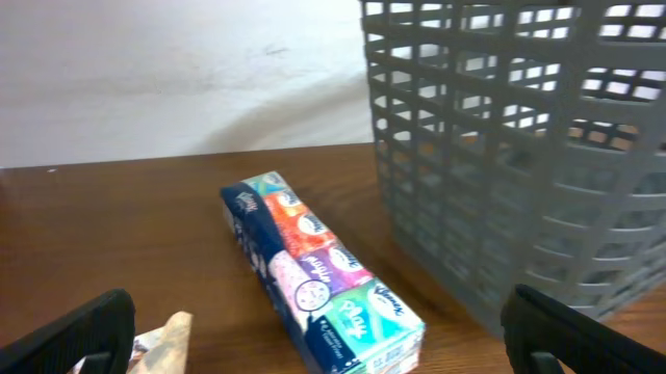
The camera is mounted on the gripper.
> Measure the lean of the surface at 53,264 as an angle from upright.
about 90°
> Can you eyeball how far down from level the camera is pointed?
about 30°
